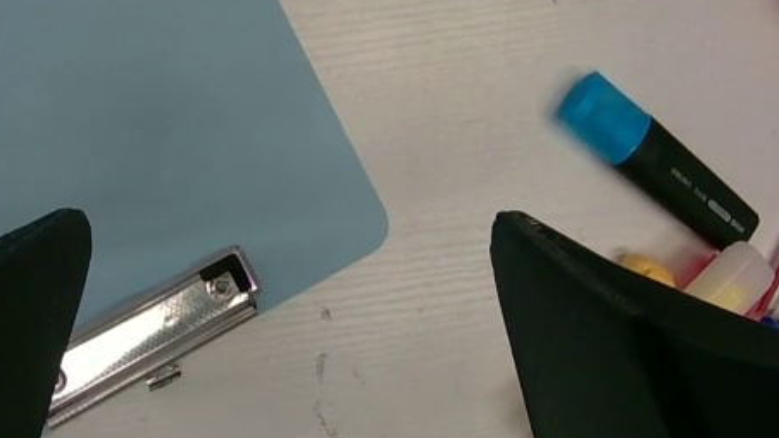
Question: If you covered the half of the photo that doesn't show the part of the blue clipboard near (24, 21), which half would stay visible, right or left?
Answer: left

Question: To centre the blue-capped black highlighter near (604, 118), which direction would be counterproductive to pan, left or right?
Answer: left

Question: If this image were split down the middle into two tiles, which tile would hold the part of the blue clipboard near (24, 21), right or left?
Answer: left

